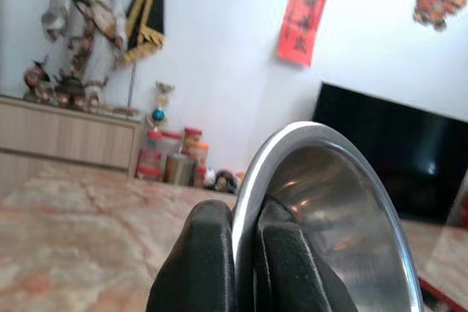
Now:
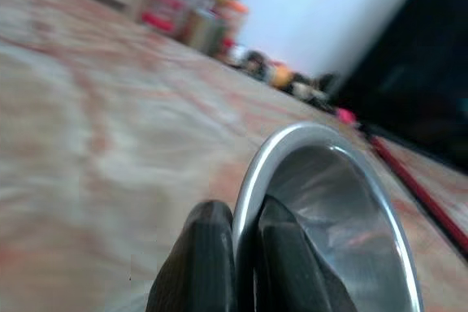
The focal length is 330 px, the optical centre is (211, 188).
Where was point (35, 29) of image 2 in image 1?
[84, 203]
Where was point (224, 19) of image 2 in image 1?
[193, 157]
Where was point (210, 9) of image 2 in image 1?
[182, 151]
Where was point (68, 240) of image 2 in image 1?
[143, 294]
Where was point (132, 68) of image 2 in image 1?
[143, 209]
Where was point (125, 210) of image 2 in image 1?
hidden
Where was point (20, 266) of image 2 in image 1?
[127, 305]
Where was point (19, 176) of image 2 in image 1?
[111, 274]
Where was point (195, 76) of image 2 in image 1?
[183, 203]
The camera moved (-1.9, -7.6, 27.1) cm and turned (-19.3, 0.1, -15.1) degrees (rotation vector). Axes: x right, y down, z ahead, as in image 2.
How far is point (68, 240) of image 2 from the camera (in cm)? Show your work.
Same point in image 1: (143, 294)
Lens distortion: small
Without the rotation = (143, 294) rotated by (19.3, -0.1, 15.1) degrees = (135, 160)
Parallax in y = 160 − 240 = -80 px
Pixels from centre = 160 − 188 = -28 px
Depth = (focal length × move down − pixels from centre × move ahead) ÷ parallax = (330 × (-7.6) − (-28) × 27.1) ÷ (-80) = (-2508 − (-758.8)) ÷ (-80) = -1749.2 ÷ (-80) = 21.9 cm
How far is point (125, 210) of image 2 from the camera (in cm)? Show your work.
Same point in image 1: hidden, so can't triangulate
Estimated depth ≈ 26.6 cm
